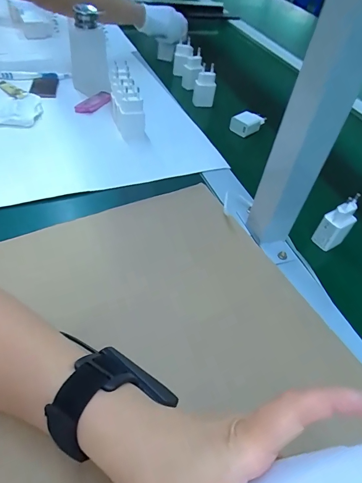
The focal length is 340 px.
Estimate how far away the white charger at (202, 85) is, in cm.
69.3
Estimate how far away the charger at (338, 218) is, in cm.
43.7
